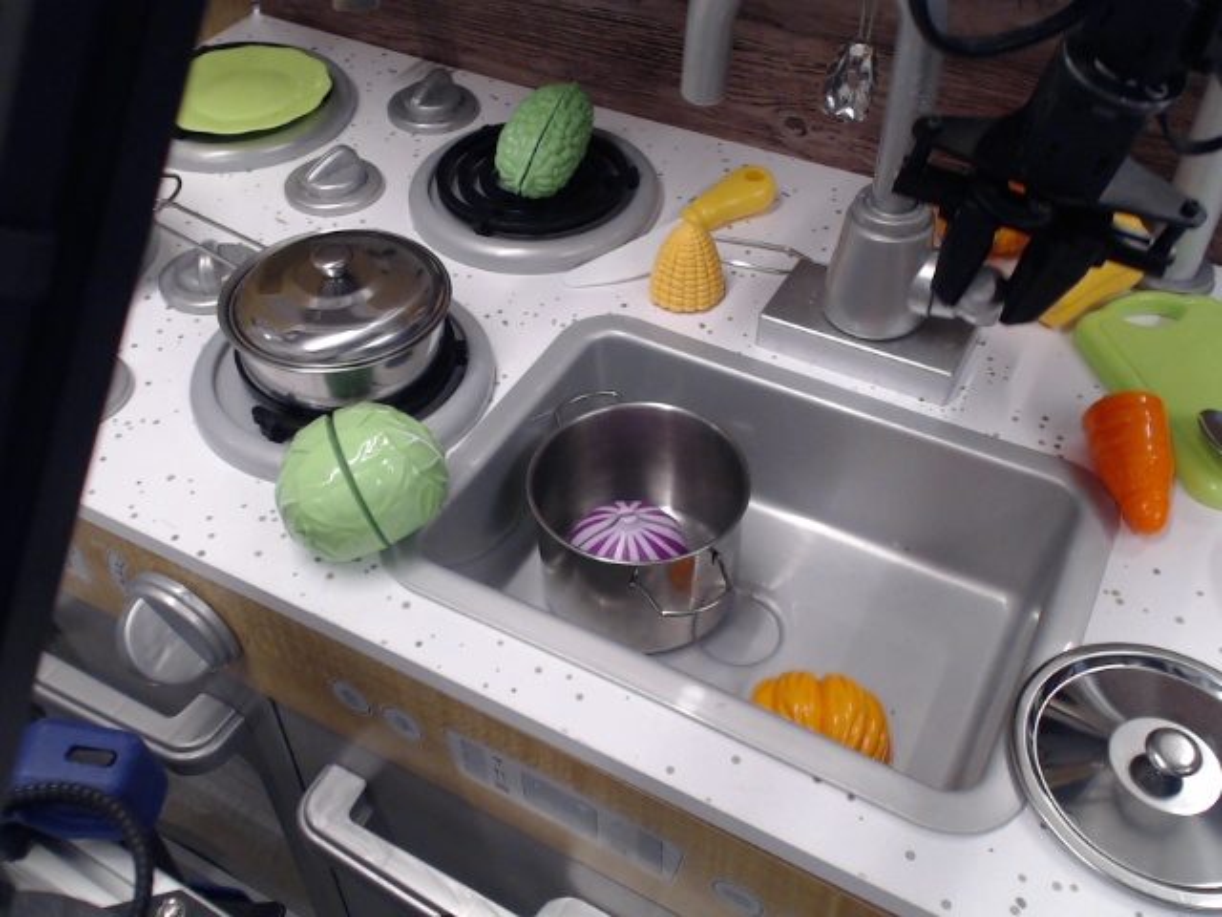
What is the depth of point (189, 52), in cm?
13.7
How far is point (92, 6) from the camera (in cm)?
12.7
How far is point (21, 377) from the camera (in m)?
0.145
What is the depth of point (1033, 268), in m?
0.449
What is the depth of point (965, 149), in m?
0.406
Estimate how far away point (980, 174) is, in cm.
41.6
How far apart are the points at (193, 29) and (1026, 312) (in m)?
0.372
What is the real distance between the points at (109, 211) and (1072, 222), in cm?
36.2
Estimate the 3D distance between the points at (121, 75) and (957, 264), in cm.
35.5
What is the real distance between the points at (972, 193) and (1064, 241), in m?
0.038
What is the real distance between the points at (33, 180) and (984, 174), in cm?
35.3
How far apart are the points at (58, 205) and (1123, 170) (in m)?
0.374
